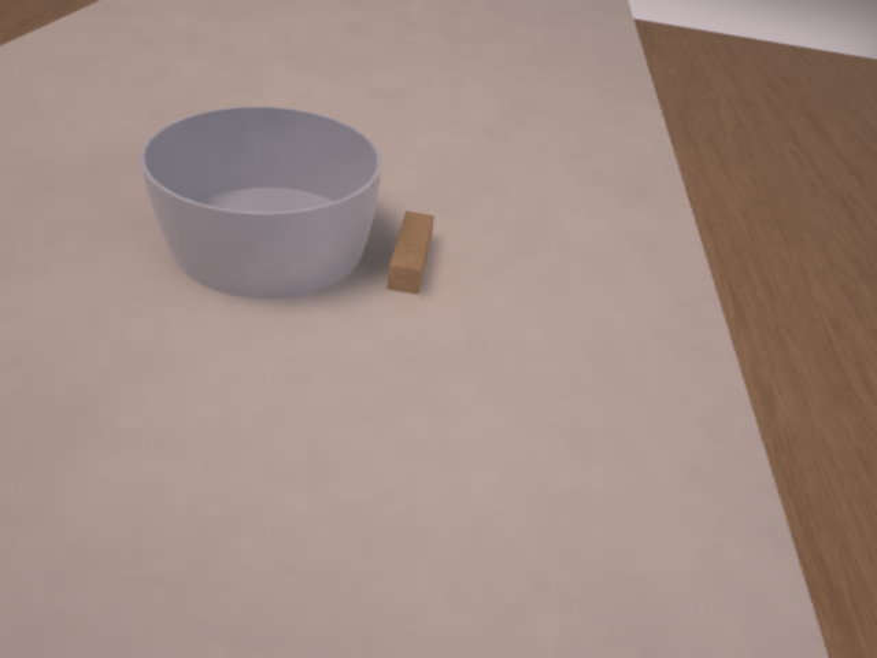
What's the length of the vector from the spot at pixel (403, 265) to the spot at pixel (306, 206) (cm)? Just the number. 10.8
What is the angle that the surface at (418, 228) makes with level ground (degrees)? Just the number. 0
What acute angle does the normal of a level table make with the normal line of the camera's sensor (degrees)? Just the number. 50
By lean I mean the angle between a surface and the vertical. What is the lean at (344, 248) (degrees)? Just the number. 9
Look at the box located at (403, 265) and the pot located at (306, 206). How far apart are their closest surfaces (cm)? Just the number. 1.9
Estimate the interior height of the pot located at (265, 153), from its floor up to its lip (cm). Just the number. 5.8
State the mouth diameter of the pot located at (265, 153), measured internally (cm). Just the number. 13.7
